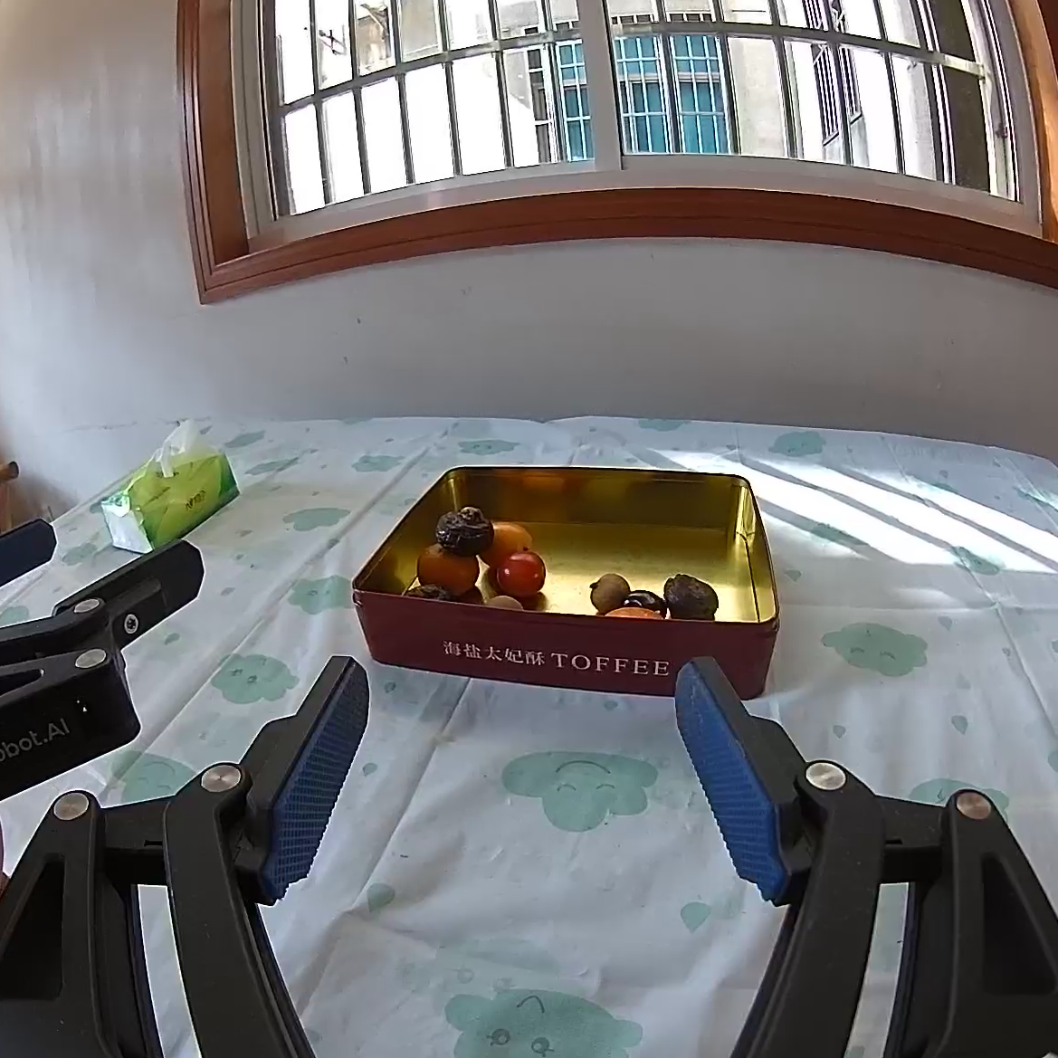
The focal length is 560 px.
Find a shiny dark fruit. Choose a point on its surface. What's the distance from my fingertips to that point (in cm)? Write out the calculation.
Where the fingertips would meet: at (525, 677), depth ≈ 12.9 cm
Shiny dark fruit: at (466, 532), depth ≈ 35.3 cm
Forward = object depth - fingertip depth = 35.3 - 12.9 = 22.4 cm
Right of the fingertips ≈ -3.5 cm
Down from the fingertips ≈ -3.1 cm
Distance = √(forward² + right² + down²) = √(22.4² + (-3.5)² + (-3.1)²) = 22.9 cm
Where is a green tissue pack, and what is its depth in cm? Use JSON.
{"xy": [185, 483], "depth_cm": 49.9}
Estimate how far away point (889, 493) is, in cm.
44.1
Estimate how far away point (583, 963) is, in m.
0.158
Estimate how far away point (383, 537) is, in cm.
45.9
